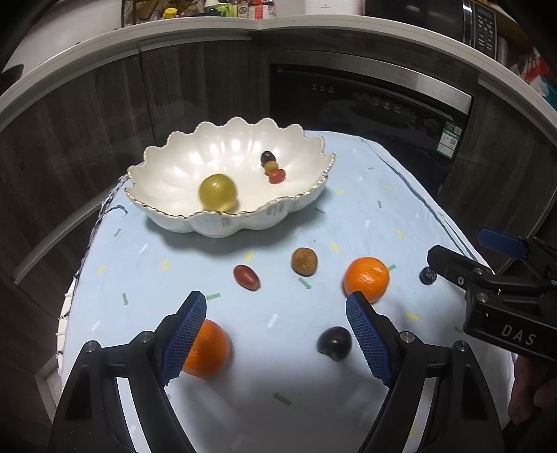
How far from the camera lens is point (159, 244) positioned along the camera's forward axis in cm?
23.6

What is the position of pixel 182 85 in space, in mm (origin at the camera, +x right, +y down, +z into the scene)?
(-242, -396, 417)

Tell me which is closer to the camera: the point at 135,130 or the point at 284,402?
the point at 284,402

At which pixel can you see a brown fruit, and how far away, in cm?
[304,260], 20.4 cm

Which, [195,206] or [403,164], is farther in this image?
[403,164]

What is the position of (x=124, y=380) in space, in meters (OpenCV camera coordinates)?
(-0.137, 0.130, 0.125)

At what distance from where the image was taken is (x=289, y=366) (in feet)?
0.496

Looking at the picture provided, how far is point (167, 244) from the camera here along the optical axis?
0.237 m

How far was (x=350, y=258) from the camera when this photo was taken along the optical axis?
0.227 meters

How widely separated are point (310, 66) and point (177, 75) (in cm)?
36.1

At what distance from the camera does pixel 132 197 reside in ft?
0.656

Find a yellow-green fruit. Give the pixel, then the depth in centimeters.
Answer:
(218, 192), 23.8 centimeters

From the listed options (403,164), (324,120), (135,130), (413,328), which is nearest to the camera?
(413,328)

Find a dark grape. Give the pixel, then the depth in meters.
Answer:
[334, 343], 0.146 meters

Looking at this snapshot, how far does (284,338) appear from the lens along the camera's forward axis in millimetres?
168

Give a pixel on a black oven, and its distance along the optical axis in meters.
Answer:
[376,115], 0.440 meters

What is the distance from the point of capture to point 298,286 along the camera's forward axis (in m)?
0.204

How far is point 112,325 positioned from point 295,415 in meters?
0.191

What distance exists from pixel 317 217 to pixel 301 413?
22.2 cm

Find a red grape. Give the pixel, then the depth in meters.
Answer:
(246, 276), 0.198 meters

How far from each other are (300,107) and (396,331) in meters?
0.668

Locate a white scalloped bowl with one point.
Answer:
(181,216)

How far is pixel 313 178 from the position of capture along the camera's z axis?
10.97 inches
